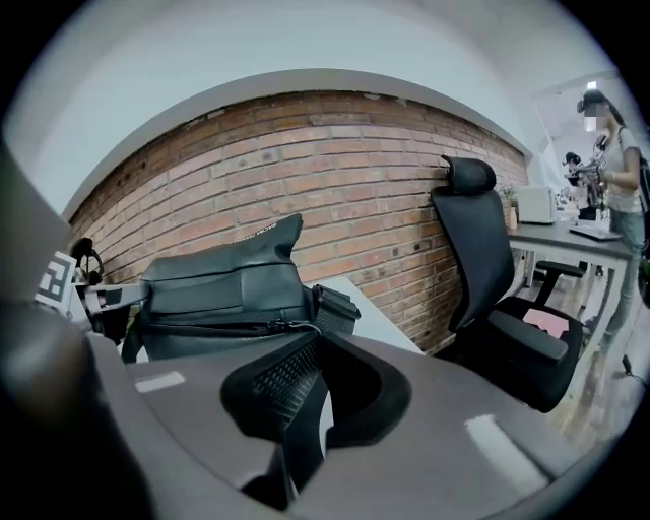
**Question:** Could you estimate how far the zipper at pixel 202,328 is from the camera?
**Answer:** 11.5 cm

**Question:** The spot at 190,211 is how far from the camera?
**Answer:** 41.1 cm

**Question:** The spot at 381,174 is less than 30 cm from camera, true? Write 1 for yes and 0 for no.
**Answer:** 0

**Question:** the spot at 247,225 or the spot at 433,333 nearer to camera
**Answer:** the spot at 247,225

